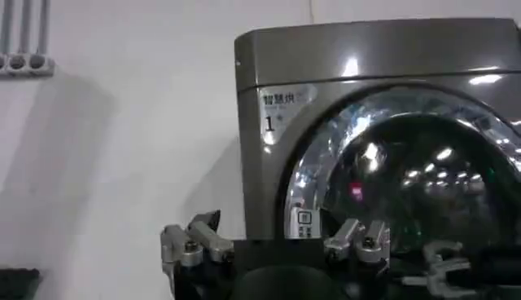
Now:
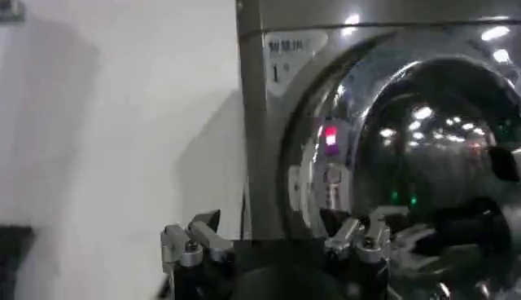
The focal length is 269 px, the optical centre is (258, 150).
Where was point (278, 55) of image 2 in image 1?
[271, 107]
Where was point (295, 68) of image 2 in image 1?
[288, 118]
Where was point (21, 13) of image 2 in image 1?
[50, 69]
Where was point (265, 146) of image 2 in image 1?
[261, 192]
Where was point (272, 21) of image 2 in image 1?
[267, 76]
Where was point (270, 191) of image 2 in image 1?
[266, 236]
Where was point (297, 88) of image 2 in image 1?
[290, 137]
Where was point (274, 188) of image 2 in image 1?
[270, 233]
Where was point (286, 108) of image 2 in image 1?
[281, 156]
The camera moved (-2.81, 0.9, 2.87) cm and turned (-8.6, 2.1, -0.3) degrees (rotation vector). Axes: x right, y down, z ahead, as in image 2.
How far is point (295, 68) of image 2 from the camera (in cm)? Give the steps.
Match in image 1: (288, 118)
Lens distortion: small
With the camera's turn undone = (288, 118) rotated by (8.6, -2.1, 0.3) degrees = (279, 76)
Parallax in x = 279 − 295 = -16 px
Pixels from centre = 279 − 258 = 21 px
Depth = (focal length × move right − pixels from centre × move ahead) ÷ parallax = (269 × (-2.81) − 21 × 2.87) ÷ (-16) = (-755.89 − 60.27) ÷ (-16) = -816.16 ÷ (-16) = 51.0 cm
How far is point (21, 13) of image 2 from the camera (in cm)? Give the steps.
Match in image 1: (50, 69)
Lens distortion: small
With the camera's turn undone = (50, 69) rotated by (8.6, -2.1, 0.3) degrees = (21, 18)
Parallax in y = 18 − 13 = 5 px, too small to triangulate
Depth by eye ≈ 119.6 cm
